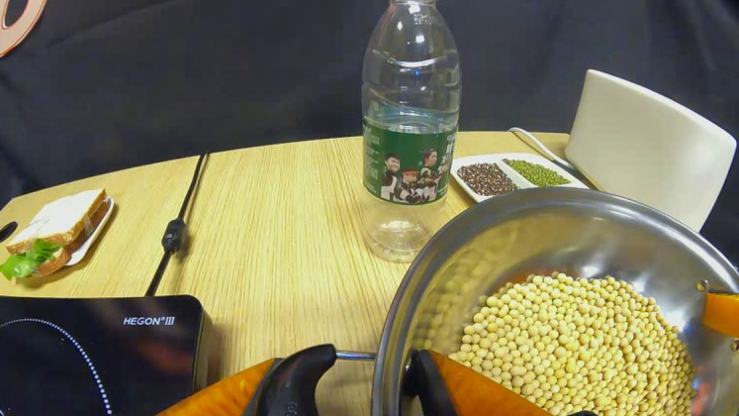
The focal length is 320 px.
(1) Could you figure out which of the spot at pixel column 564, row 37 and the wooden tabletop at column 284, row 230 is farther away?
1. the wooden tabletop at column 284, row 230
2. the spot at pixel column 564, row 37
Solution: 2
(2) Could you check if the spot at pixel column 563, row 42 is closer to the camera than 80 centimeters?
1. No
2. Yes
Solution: 2
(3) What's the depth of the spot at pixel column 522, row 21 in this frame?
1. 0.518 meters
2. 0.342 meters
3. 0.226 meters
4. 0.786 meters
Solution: 2
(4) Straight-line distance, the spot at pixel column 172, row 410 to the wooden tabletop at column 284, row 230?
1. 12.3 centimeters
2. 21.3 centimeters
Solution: 2
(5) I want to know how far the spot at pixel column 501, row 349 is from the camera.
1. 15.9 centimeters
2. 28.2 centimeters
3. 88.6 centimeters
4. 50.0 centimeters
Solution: 1
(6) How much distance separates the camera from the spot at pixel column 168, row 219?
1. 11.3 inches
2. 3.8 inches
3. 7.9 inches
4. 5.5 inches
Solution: 1
